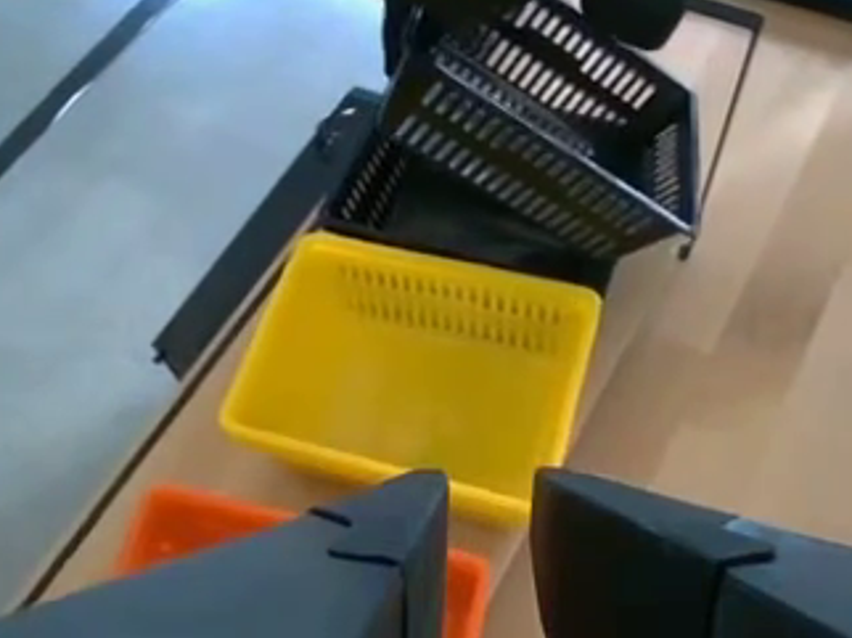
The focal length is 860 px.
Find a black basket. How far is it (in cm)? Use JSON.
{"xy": [400, 202], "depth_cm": 52.5}
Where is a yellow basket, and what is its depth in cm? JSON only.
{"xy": [414, 369], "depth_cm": 45.9}
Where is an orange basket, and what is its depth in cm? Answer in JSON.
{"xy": [189, 520], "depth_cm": 39.0}
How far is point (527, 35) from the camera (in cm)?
45.8
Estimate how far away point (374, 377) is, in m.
0.459
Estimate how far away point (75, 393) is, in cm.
149.5
